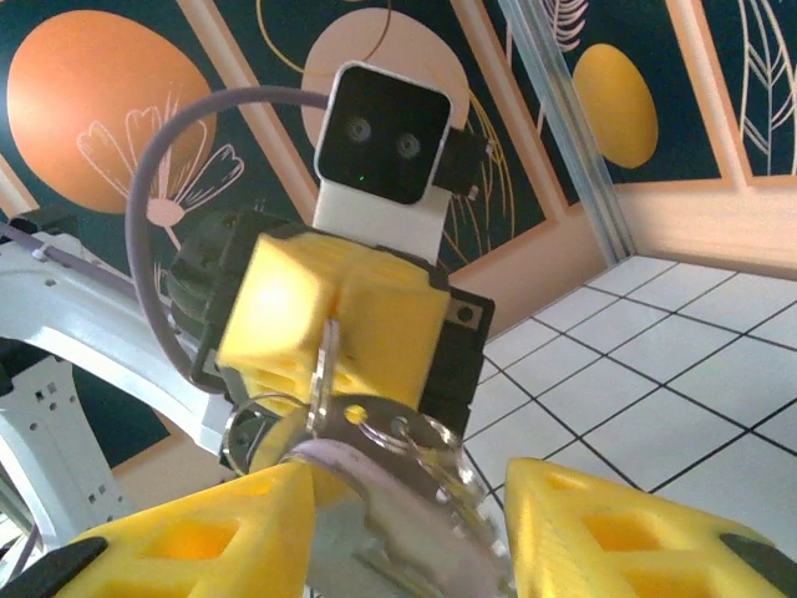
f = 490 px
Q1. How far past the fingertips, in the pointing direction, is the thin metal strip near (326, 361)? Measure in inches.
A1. 0.6 inches.

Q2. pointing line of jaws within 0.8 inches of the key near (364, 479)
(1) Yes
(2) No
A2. 1

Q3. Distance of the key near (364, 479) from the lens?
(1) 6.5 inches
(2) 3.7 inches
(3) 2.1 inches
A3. 2

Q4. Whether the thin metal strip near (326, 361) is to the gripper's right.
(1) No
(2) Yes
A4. 1

